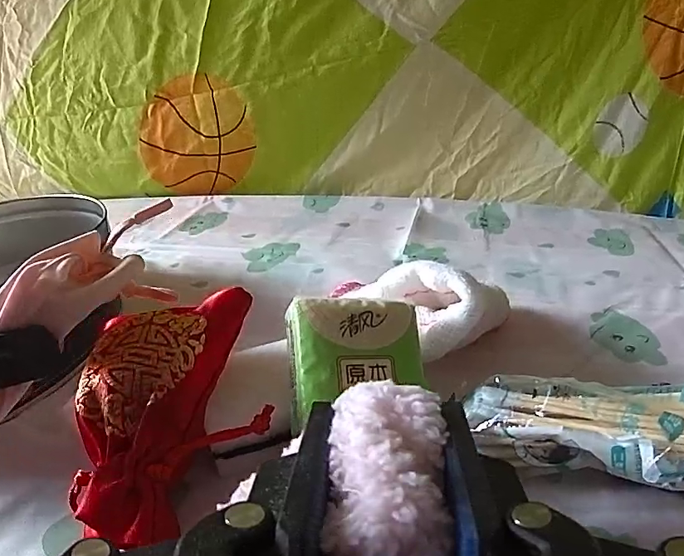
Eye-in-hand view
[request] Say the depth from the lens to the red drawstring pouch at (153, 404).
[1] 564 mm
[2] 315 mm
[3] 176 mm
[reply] [3]
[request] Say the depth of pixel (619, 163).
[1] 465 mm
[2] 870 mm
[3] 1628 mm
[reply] [1]
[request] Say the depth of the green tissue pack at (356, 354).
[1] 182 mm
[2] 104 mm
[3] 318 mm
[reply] [1]
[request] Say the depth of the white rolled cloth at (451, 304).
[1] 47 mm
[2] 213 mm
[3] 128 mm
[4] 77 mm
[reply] [2]
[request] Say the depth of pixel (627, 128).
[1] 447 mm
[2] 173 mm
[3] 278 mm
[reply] [1]
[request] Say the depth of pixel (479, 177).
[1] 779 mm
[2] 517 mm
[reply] [2]
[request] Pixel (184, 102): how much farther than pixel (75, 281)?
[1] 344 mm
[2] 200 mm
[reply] [1]
